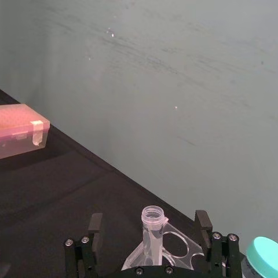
camera-to-test tube at (153, 228) distance: 17.5 cm
the spot at pixel (199, 184) or the spot at pixel (101, 104) farther away: The spot at pixel (101, 104)
range the test tube at (153, 228) to the spot at pixel (234, 63): 56.6 cm
farther of the spot at pixel (255, 22) and the spot at pixel (214, 207): The spot at pixel (214, 207)
farther target (the spot at pixel (88, 69), the spot at pixel (129, 20)): The spot at pixel (88, 69)
estimated depth of the spot at pixel (234, 63): 60.7 cm
